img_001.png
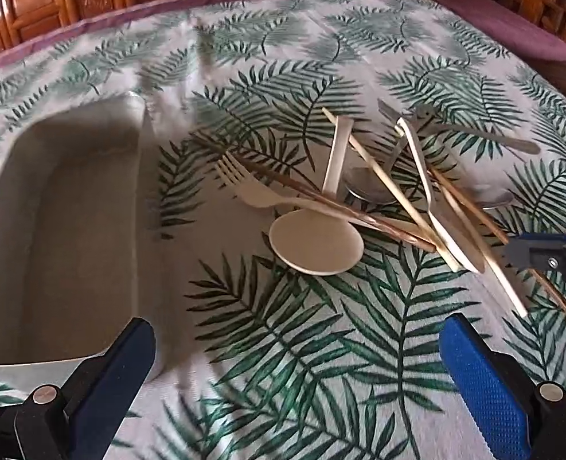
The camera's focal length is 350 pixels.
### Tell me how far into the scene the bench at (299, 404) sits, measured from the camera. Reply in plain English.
Seen from the camera, the bench at (299, 404) lies at a depth of 16.3 cm.

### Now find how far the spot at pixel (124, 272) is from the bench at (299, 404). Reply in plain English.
The straight-line distance between the bench at (299, 404) and the spot at pixel (124, 272) is 13.3 cm.

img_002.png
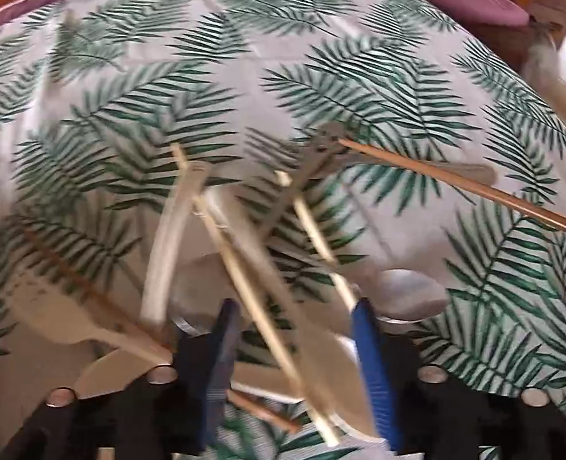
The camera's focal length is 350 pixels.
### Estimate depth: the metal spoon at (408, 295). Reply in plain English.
The metal spoon at (408, 295) is at a depth of 16.0 cm.

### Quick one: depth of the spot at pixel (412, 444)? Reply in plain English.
From the lens, the spot at pixel (412, 444) is about 6.1 cm away.

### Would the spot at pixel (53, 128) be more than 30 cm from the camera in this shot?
No.

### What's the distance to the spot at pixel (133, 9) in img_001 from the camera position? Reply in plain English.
The photo places the spot at pixel (133, 9) in img_001 at a depth of 89.0 cm.

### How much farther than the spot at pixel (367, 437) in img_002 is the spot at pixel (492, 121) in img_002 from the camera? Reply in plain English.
The spot at pixel (492, 121) in img_002 is farther from the camera than the spot at pixel (367, 437) in img_002 by 13.5 cm.

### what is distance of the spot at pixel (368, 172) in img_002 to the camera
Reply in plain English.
The depth of the spot at pixel (368, 172) in img_002 is 21.6 cm.

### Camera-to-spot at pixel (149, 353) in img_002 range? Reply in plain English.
The spot at pixel (149, 353) in img_002 has a depth from the camera of 14.0 cm.

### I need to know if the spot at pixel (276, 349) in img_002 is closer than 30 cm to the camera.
Yes.

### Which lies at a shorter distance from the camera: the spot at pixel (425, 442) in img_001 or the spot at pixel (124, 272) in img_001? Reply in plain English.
Of the spot at pixel (425, 442) in img_001 and the spot at pixel (124, 272) in img_001, the shallower in depth is the spot at pixel (425, 442) in img_001.

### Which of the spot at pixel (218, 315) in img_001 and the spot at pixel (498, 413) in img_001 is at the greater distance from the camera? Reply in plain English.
Comparing the spot at pixel (498, 413) in img_001 and the spot at pixel (218, 315) in img_001, the more distant object is the spot at pixel (218, 315) in img_001.

